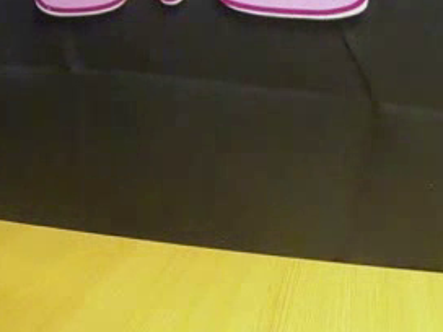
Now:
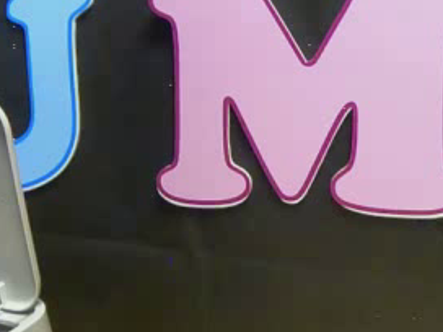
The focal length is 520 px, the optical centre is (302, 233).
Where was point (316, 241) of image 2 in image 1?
[200, 51]
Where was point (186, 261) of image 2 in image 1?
[62, 81]
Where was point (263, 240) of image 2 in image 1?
[142, 51]
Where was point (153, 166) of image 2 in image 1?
out of view
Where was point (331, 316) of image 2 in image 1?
[215, 145]
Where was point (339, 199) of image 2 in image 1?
out of view
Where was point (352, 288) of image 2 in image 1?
[238, 110]
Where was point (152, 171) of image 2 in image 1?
out of view
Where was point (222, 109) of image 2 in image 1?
out of view
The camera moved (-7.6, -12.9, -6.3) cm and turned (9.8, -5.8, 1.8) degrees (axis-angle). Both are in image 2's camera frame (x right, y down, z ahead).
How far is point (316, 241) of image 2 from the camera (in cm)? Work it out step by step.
Match in image 1: (200, 51)
Lens distortion: too large to triangulate
Depth by eye ≈ 59.8 cm
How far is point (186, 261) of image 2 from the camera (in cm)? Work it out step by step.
Match in image 1: (62, 81)
Lens distortion: too large to triangulate
Depth by eye ≈ 63.7 cm
